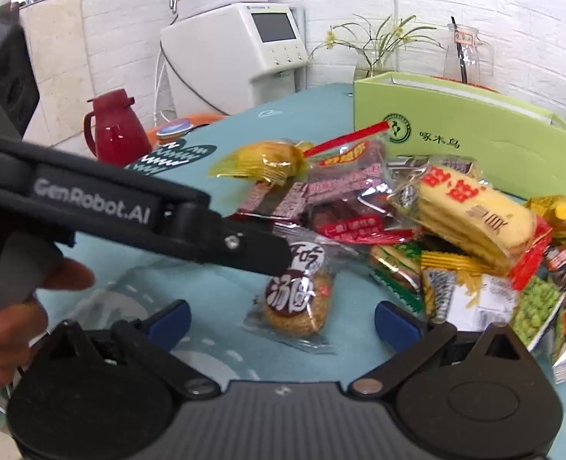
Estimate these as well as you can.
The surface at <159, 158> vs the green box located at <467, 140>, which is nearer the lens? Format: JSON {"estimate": "green box located at <467, 140>"}
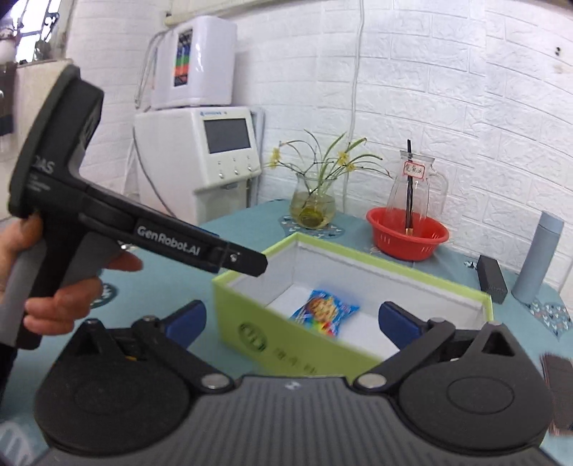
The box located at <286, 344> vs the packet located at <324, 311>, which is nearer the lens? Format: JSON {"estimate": "box"}
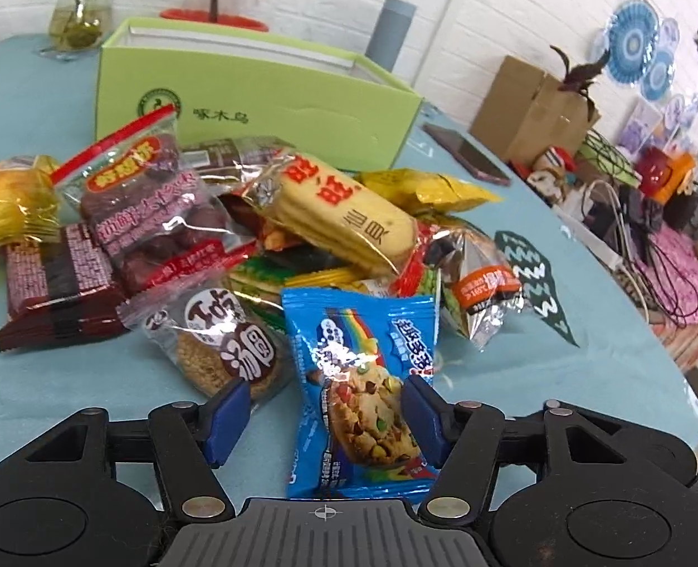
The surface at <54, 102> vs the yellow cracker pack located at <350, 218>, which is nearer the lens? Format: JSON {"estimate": "yellow cracker pack located at <350, 218>"}
